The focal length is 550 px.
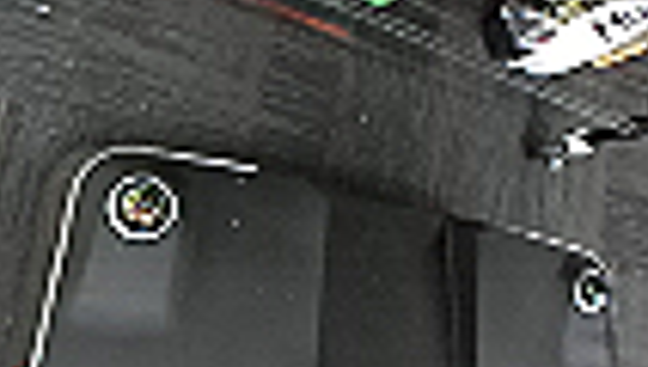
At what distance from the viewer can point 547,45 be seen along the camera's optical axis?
692 millimetres

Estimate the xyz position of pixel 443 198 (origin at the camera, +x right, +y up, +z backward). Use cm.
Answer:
(20.5, -2.7, -93.0)

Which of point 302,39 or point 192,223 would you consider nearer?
point 192,223

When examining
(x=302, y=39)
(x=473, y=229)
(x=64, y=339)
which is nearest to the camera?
(x=64, y=339)

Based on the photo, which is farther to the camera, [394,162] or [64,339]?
[394,162]

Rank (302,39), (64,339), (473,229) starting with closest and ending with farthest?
(64,339), (473,229), (302,39)

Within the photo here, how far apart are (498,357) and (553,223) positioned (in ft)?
1.744

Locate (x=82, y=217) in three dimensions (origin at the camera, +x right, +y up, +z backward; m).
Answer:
(-0.189, -0.027, -0.437)

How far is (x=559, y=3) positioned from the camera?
64.5cm

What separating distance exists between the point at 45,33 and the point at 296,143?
34.8 centimetres

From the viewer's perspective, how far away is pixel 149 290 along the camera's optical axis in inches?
17.46

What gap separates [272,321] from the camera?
18.93 inches

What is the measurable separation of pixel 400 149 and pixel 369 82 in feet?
0.392

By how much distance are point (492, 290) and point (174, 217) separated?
0.354m

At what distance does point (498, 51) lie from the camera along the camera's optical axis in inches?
28.60

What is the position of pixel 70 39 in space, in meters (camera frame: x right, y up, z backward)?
(-0.315, 0.178, -0.710)

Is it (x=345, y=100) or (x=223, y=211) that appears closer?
(x=223, y=211)

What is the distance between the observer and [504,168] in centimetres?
99.9

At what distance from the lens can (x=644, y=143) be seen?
118.6 cm

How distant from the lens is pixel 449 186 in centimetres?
93.9

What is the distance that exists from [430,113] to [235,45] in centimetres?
34.7

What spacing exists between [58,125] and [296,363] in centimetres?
43.3

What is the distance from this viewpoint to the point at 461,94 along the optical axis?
97.8cm
